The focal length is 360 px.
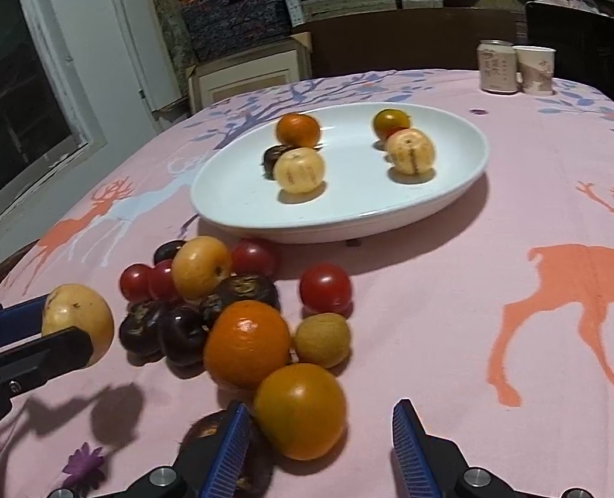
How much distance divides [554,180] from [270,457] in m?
0.310

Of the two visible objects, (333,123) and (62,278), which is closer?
(62,278)

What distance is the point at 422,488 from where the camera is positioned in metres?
0.072

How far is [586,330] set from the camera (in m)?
0.143

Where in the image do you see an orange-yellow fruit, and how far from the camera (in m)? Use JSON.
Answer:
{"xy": [300, 411], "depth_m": 0.123}

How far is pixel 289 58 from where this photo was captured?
4.610 ft

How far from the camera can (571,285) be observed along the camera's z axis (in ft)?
0.557

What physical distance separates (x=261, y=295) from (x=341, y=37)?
4.804ft

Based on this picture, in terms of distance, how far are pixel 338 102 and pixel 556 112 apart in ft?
1.113

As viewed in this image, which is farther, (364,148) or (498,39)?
(498,39)

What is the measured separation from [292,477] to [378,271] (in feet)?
0.431

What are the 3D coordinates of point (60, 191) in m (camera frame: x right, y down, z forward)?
(-0.992, -0.282, 1.207)

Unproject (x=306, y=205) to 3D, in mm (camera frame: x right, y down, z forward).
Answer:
(-1, -35, 290)

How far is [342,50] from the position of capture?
1.353 meters

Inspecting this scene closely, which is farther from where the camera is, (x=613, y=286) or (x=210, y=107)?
(x=210, y=107)

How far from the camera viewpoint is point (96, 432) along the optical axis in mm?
162

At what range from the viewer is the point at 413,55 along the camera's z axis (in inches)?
49.33

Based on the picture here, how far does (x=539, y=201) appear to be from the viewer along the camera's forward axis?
241mm
